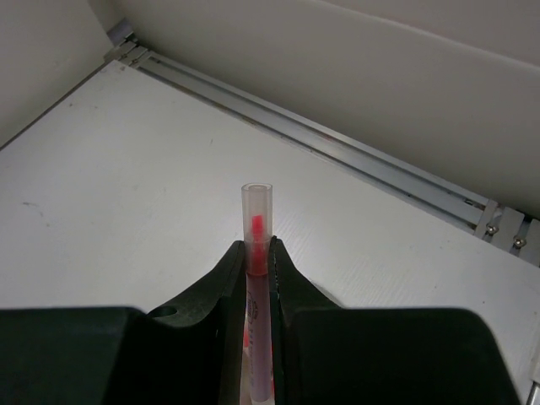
The camera sees the point at [144, 224] at a depth of 40.7 cm.
The camera sees the point at [348, 349] at a depth of 3.1 cm.
The camera sees the point at [126, 318] at a depth of 3.5 cm.
The camera sees the point at [423, 228] at a depth of 37.0 cm.
